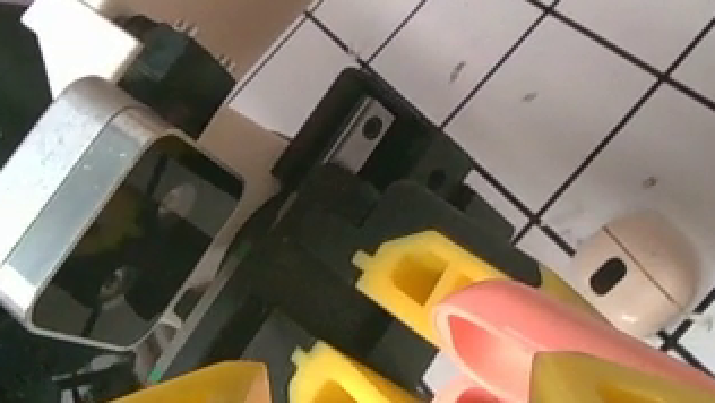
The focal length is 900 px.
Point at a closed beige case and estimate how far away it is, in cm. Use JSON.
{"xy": [632, 275], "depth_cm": 39.7}
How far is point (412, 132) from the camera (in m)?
0.228
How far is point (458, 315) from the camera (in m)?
0.153
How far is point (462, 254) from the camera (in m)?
0.184
